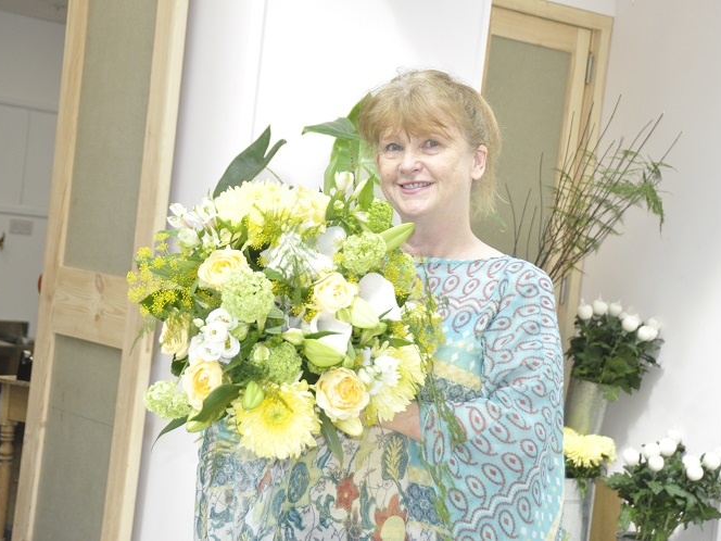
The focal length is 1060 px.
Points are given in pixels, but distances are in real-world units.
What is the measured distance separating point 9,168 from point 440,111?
7.84m

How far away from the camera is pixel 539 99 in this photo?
4942mm

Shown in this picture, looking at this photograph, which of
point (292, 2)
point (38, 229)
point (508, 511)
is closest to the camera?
point (508, 511)

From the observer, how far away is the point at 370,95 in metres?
1.94

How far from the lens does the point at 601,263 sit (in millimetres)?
5035

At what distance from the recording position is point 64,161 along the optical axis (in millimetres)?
3075

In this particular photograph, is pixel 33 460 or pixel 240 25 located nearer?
pixel 240 25

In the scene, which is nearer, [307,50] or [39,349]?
[307,50]

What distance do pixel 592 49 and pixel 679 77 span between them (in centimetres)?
55

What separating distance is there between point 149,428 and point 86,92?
3.25 ft

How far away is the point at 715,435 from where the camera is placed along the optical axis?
14.1ft

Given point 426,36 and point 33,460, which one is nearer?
point 426,36

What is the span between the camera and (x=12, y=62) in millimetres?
8949

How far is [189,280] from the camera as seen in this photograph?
1474mm

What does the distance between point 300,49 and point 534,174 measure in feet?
9.13

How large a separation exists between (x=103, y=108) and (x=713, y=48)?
275 cm

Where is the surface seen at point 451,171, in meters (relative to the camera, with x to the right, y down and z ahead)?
(0.16, -0.17, 1.83)

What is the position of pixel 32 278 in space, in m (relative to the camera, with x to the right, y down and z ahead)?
(-2.81, 0.07, 9.07)

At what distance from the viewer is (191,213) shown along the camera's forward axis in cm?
151

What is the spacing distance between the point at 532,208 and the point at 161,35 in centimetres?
272

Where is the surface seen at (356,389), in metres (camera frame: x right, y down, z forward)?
(0.00, 0.16, 1.39)

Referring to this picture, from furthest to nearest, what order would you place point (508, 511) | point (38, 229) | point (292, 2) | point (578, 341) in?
point (38, 229)
point (578, 341)
point (292, 2)
point (508, 511)

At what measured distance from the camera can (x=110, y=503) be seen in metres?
2.63
